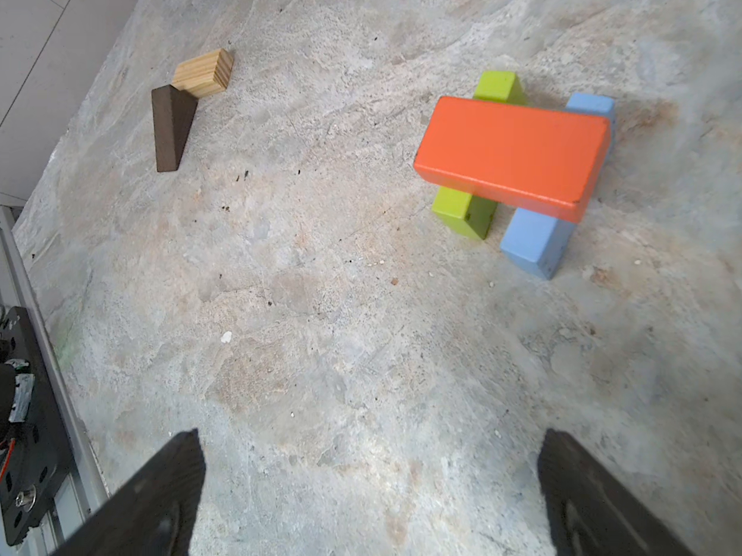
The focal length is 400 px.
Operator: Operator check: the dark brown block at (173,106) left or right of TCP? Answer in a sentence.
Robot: The dark brown block at (173,106) is positioned to the gripper's left.
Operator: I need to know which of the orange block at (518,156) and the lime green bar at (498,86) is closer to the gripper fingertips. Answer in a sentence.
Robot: Of the orange block at (518,156) and the lime green bar at (498,86), the fingers are closer to the orange block.
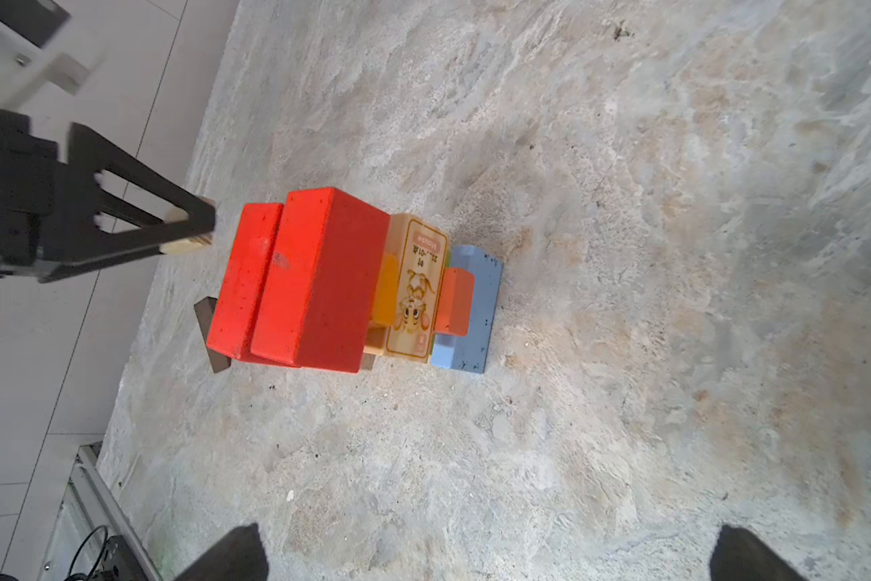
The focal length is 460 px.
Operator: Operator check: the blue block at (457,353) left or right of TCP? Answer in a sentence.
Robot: The blue block at (457,353) is positioned to the gripper's left.
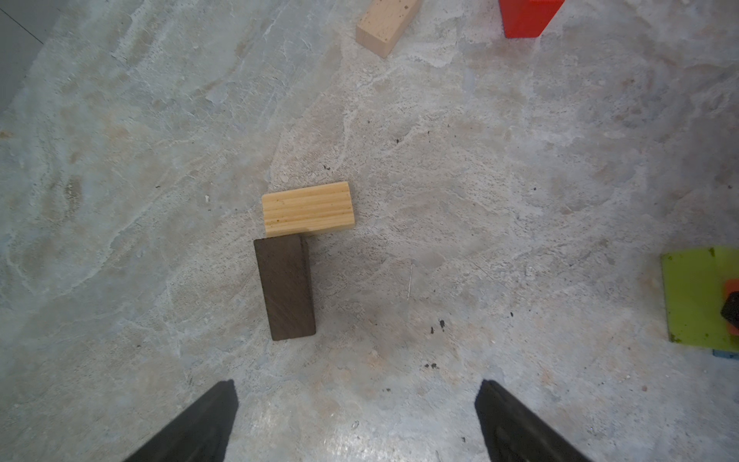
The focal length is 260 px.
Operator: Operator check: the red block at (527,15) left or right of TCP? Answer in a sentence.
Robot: The red block at (527,15) is positioned to the gripper's right.
